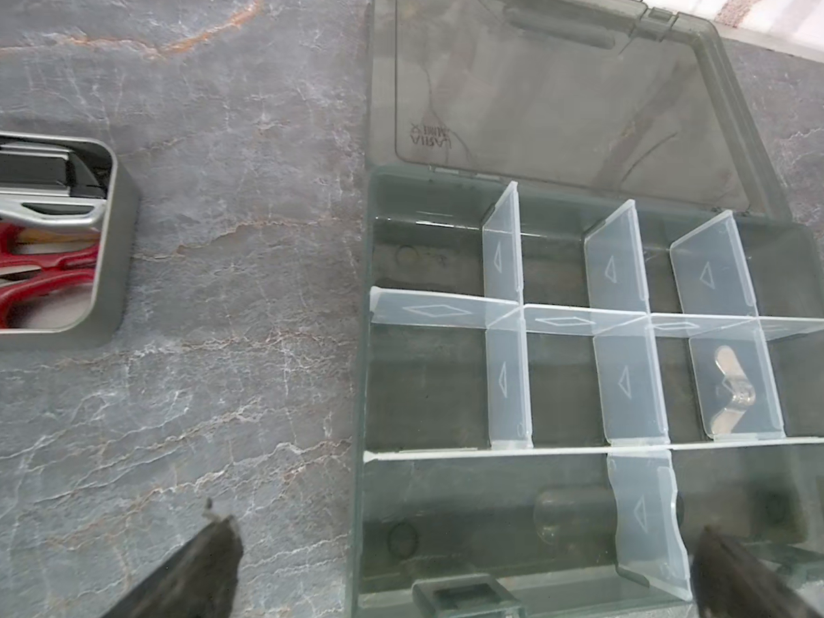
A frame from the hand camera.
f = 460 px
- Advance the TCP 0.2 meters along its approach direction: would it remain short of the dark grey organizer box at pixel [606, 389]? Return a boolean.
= false
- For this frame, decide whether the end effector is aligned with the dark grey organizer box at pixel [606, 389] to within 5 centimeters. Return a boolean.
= false
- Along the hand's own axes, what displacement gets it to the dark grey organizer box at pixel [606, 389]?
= right 0.086 meters, down 0.085 meters and forward 0.152 meters
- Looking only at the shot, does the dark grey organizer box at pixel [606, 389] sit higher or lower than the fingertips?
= higher
